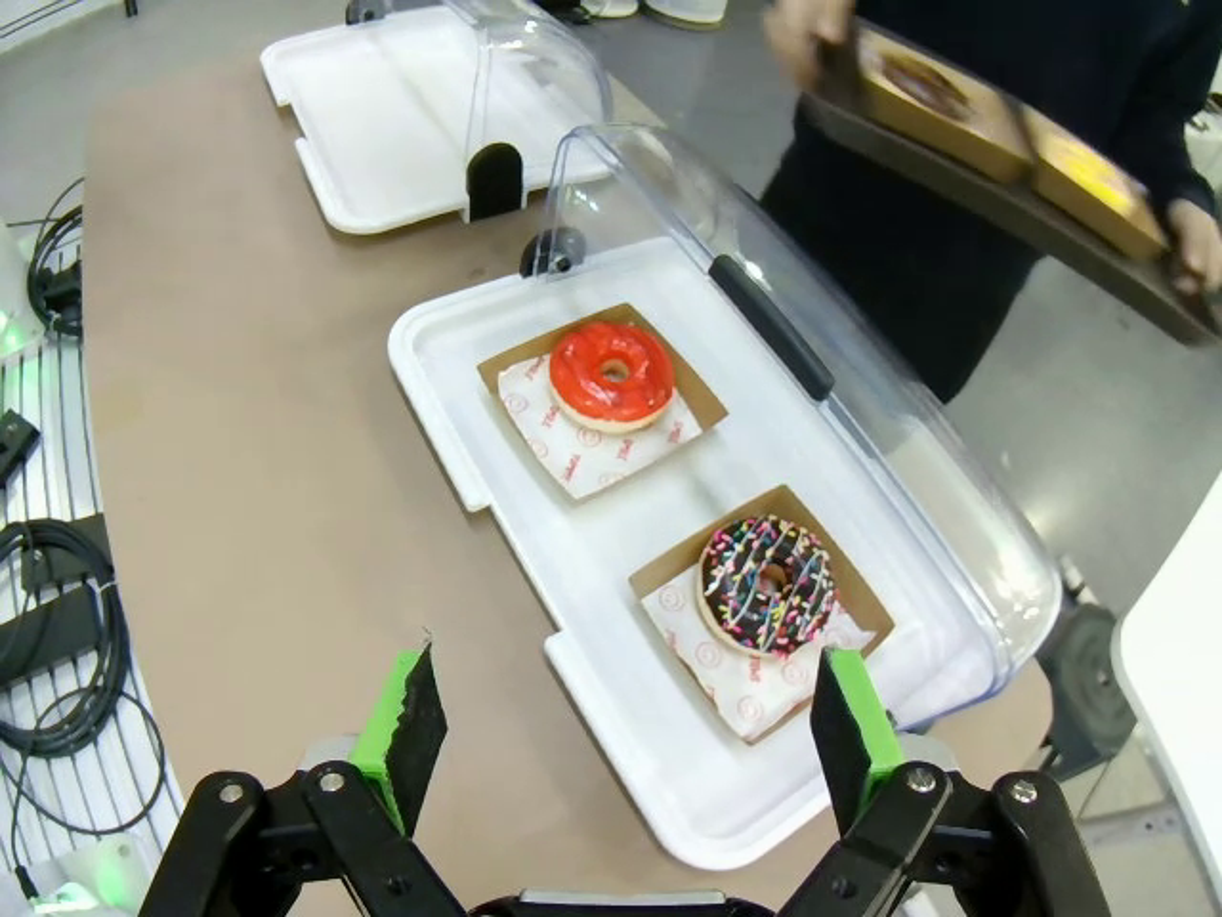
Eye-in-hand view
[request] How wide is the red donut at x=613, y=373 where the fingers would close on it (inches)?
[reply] 3.5
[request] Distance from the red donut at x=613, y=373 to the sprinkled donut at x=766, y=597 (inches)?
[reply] 7.7
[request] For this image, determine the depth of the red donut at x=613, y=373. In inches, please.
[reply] 19.9
